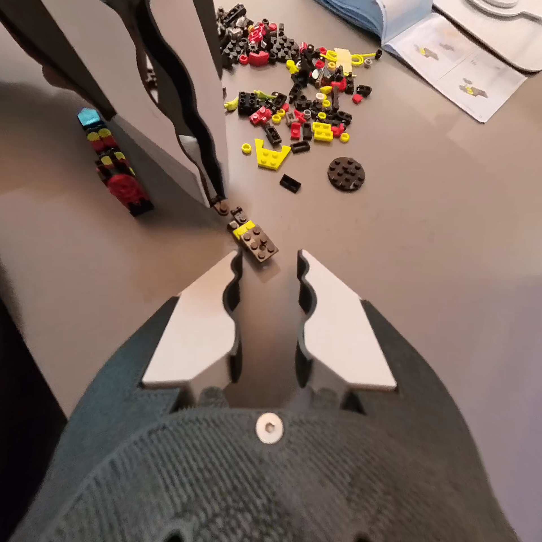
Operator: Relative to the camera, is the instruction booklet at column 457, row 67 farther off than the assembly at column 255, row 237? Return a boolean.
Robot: true
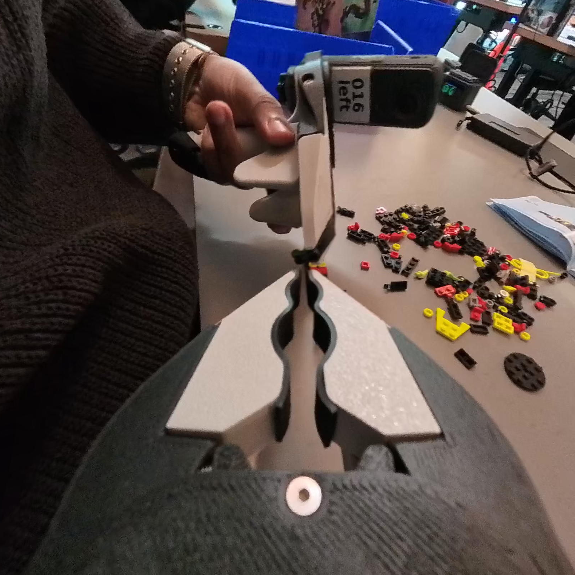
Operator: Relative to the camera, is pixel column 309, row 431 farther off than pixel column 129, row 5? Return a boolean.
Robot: false
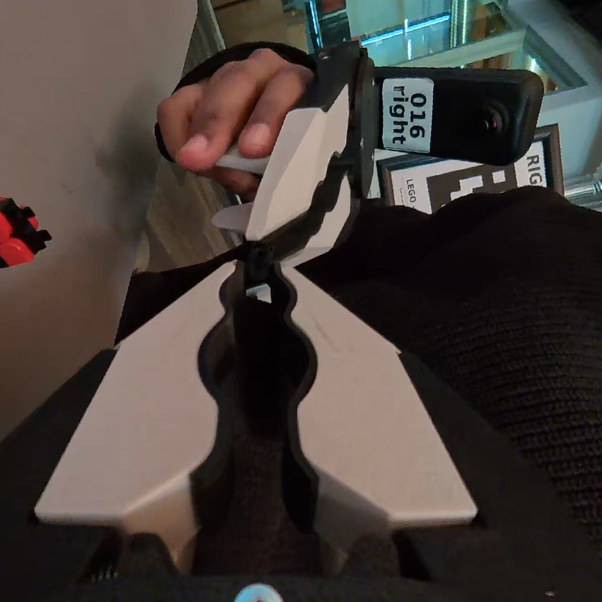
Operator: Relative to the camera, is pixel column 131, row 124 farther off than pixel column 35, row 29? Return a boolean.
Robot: true
